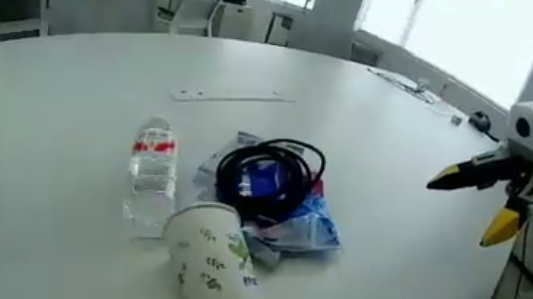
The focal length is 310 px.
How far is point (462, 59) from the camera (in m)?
2.044
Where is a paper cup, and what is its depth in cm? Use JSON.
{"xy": [211, 260], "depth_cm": 20.4}
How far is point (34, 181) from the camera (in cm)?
27.3
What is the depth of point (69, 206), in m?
0.267
